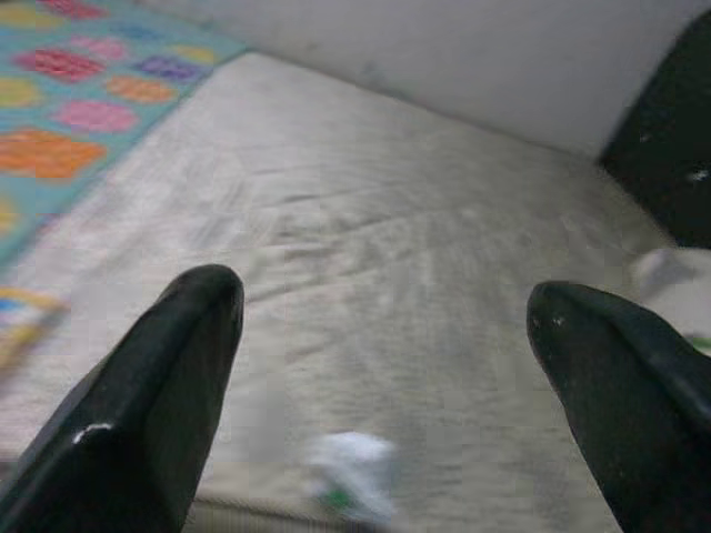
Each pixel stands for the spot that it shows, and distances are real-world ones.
1. Can you estimate how far the point at (68, 76) is from the point at (88, 36)? No need to be exact.
Around 23 centimetres.
2. Would you say the point at (322, 459) lies more than 90 centimetres from where the camera is?
Nope.
3. Say the depth of the point at (88, 36). No need to be exact.
100 centimetres or so.
4. What is the Euclidean distance between the point at (468, 354) and the point at (443, 192)? No need to be exact.
My estimate is 46 centimetres.
5. Along the camera's viewing axis, how much farther is the point at (443, 192) than the point at (296, 211)? No need to be exact.
About 23 centimetres.
6. For the point at (468, 354) and the point at (68, 76), whose distance to the camera is larger?
The point at (68, 76) is further.
7. Report the depth value at the point at (599, 263). No need to be exact.
93 centimetres.
